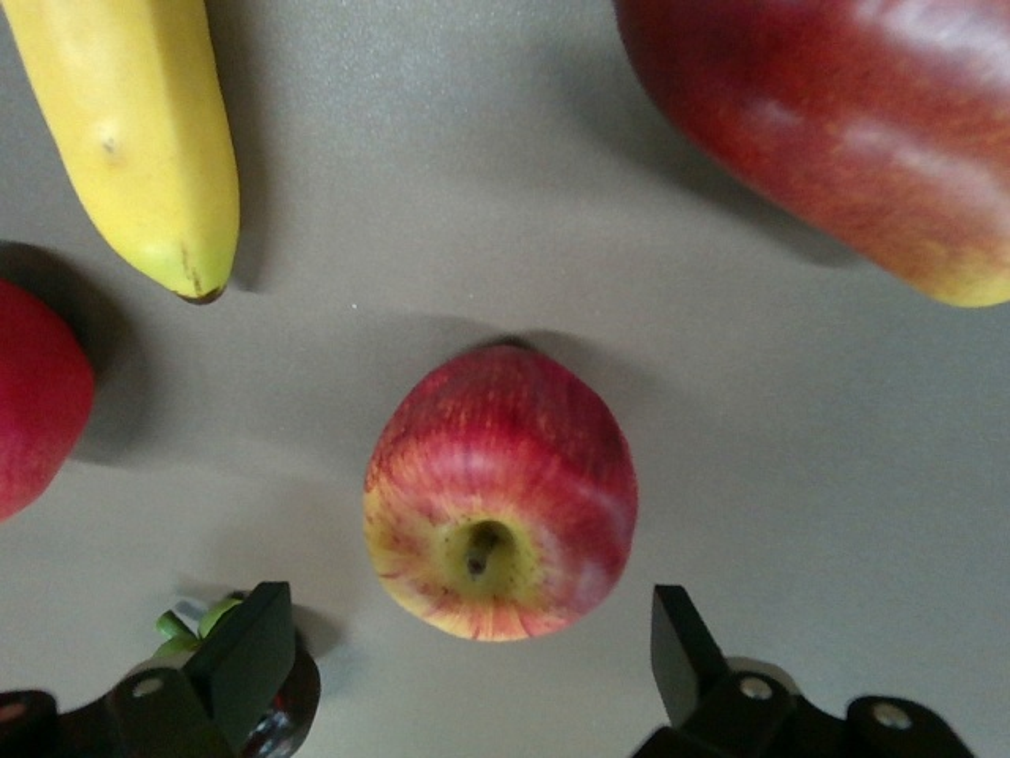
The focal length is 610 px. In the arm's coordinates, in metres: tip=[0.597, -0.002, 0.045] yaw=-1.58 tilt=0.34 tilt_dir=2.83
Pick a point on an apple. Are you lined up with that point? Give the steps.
Apple: pixel (502, 514)
Going straight down, the gripper lands at: (471, 617)
Gap right in the image ≈ 0.012 m
Gap up in the image ≈ 0.042 m
Image right, in the arm's axes = (cos(yaw), sin(yaw)) = (cos(-1.58), sin(-1.58)) = (-0.009, -1.000)
Image up, in the arm's axes = (-sin(yaw), cos(yaw)) = (1.000, -0.009)
Move = gap right * image right + gap up * image up = 0.012 * (-0.009, -1.000) + 0.042 * (1.000, -0.009) = (0.042, -0.012) m
Target = tip + move = (0.597, -0.002) + (0.042, -0.012) = (0.639, -0.014) m
Length of the move = sqrt(0.042^2 + (-0.012)^2) = 0.044 m
Lined up (within 0.02 m)? 0.044 >= 0.02, so no
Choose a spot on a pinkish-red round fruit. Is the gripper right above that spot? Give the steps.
Pinkish-red round fruit: pixel (30, 395)
Going straight down, the gripper lands at: (471, 617)
Gap right in the image ≈ -0.121 m
Gap up in the image ≈ 0.057 m
Image right, in the arm's axes = (cos(yaw), sin(yaw)) = (cos(-1.58), sin(-1.58)) = (-0.009, -1.000)
Image up, in the arm's axes = (-sin(yaw), cos(yaw)) = (1.000, -0.009)
Move = gap right * image right + gap up * image up = -0.121 * (-0.009, -1.000) + 0.057 * (1.000, -0.009) = (0.058, 0.120) m
Target = tip + move = (0.597, -0.002) + (0.058, 0.120) = (0.655, 0.118) m
Length of the move = sqrt(0.058^2 + 0.120^2) = 0.133 m
Lined up (within 0.02 m)? 0.133 >= 0.02, so no
